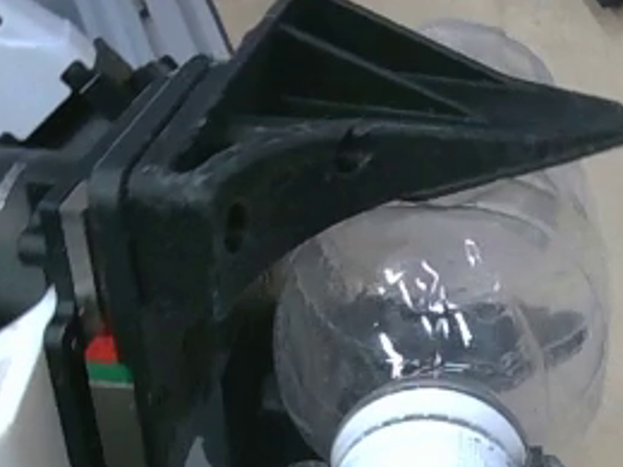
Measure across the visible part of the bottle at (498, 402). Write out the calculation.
Real span: about 5.9 cm
Opposite edges: (311, 443), (601, 380)
Span in pixels = sqrt((601 - 311)^2 + (443 - 380)^2) = 297 px
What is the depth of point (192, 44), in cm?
61.7
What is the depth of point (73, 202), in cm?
13.6
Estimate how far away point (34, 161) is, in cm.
17.4
